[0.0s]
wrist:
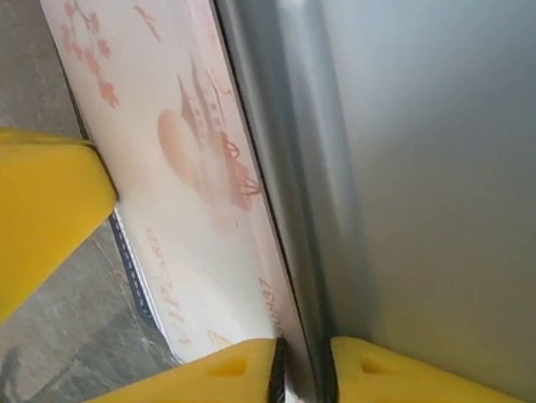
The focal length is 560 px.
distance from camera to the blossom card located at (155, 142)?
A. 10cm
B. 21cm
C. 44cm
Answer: A
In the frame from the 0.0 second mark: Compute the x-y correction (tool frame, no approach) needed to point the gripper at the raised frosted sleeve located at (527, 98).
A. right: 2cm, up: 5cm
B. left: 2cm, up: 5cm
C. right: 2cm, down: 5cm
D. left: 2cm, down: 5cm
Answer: A
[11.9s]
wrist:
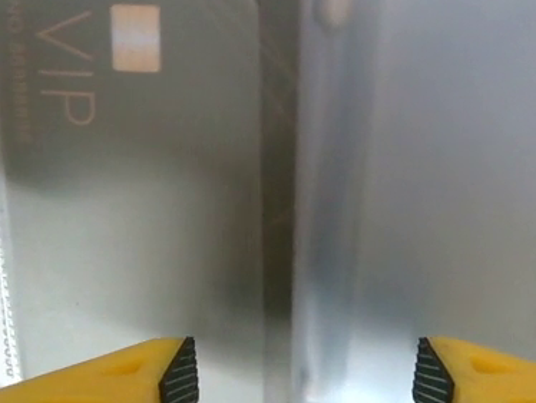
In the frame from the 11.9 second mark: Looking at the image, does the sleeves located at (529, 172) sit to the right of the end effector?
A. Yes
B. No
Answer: A
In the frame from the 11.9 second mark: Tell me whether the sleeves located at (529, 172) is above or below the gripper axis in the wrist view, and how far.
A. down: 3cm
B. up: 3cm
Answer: B
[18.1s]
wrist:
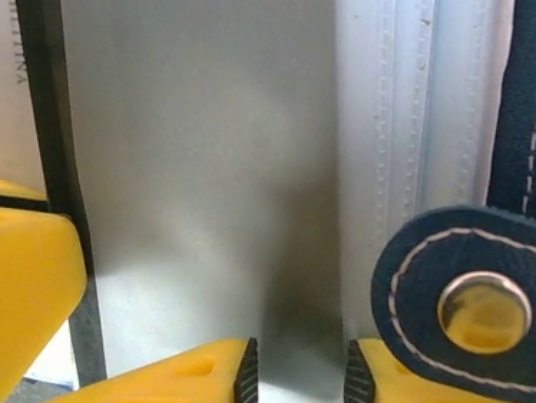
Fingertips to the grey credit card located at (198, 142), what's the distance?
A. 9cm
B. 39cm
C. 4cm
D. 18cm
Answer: C
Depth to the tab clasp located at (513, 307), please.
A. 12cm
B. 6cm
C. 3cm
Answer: B
